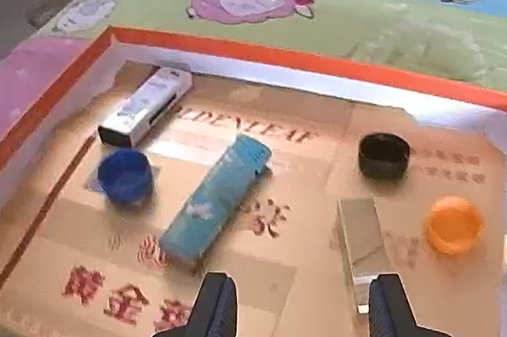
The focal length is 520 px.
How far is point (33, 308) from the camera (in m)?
0.229
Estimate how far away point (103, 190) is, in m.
0.281
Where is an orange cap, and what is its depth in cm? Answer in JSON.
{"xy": [452, 229], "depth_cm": 25.4}
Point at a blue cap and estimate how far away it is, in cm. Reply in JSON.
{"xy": [122, 176], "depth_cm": 27.4}
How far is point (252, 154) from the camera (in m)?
0.284
